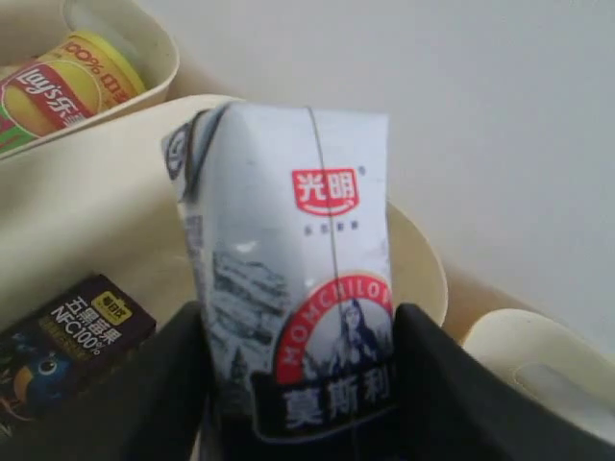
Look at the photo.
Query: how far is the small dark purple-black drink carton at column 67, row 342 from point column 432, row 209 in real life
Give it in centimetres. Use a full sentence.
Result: Measured point to point, point column 432, row 209 and the small dark purple-black drink carton at column 67, row 342 are 21.4 cm apart.
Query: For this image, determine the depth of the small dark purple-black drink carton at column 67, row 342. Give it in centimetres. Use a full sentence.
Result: Looking through the camera, the small dark purple-black drink carton at column 67, row 342 is about 26.0 cm away.
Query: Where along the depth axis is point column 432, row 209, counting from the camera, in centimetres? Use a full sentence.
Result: The range from the camera to point column 432, row 209 is 26.6 cm.
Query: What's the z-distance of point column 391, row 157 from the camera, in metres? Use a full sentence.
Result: Along the camera's viewing axis, point column 391, row 157 is 0.263 m out.
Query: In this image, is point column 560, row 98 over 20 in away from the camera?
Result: No.
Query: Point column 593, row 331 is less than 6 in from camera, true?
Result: No.
